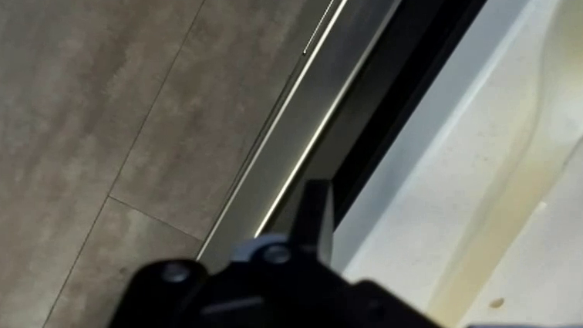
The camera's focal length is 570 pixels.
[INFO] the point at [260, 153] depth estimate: 228 millimetres
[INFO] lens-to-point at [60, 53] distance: 1082 millimetres
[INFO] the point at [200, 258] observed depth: 251 millimetres
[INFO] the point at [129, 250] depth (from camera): 1240 millimetres
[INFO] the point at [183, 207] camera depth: 1185 millimetres
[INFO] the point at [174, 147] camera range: 1132 millimetres
